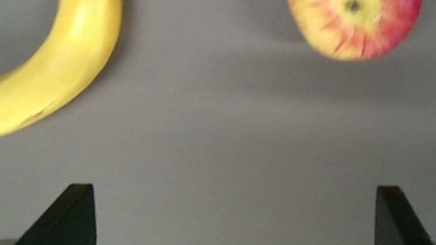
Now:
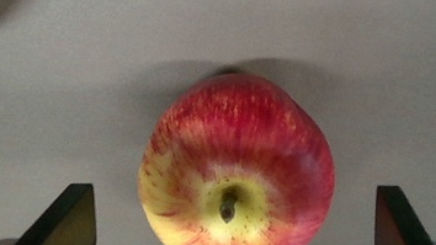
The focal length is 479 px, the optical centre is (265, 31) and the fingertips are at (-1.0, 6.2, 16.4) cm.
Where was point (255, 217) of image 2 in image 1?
[370, 14]
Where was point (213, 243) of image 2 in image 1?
[342, 28]
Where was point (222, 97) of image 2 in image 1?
out of view
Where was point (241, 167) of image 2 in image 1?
out of view
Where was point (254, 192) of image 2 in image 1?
out of view
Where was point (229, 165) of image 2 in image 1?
out of view
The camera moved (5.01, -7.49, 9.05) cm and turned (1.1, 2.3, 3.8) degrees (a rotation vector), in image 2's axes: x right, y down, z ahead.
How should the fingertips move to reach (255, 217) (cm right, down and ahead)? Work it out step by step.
Match in image 1: (370, 14)
Lens distortion: small
Without the rotation = (370, 14) rotated by (-1.1, -2.3, -3.8) degrees = (349, 17)
Disparity in y = 17 - 217 = -200 px
Pixels from centre = 17 - 31 = -14 px
Depth = (focal length * move down - pixels from centre * move ahead) / disparity = (479 * (-7.49) - (-14) * 9.05) / (-200) = (-3587.71 - (-126.7)) / (-200) = -3461.01 / (-200) = 17.3 cm
Right of the camera = (x - centre x) * depth / focal length = (255 - 265) * 17.3 / 479 = -0.4 cm
Down from the camera = (y - centre y) * depth / focal length = (217 - 31) * 17.3 / 479 = 6.7 cm
Offset = (right, down, depth) - fingertips = (-0.4, 6.7, 17.3) - (-1.0, 6.2, 16.4) = (0.6, 0.5, 0.9) cm
Would the fingertips close on that exact spot? maybe
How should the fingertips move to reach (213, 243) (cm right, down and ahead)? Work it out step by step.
Match in image 1: (342, 28)
Lens distortion: small
Without the rotation = (342, 28) rotated by (-1.1, -2.3, -3.8) degrees = (322, 33)
Disparity in y = 33 - 243 = -210 px
Pixels from centre = 33 - 31 = 2 px
Depth = (focal length * move down - pixels from centre * move ahead) / disparity = (479 * (-7.49) - 2 * 9.05) / (-210) = (-3587.71 - 18.1) / (-210) = -3605.81 / (-210) = 17.2 cm
Right of the camera = (x - centre x) * depth / focal length = (213 - 265) * 17.2 / 479 = -1.9 cm
Down from the camera = (y - centre y) * depth / focal length = (243 - 31) * 17.2 / 479 = 7.6 cm
Offset = (right, down, depth) - fingertips = (-1.9, 7.6, 17.2) - (-1.0, 6.2, 16.4) = (-0.9, 1.4, 0.8) cm
Would the fingertips close on that exact spot? maybe
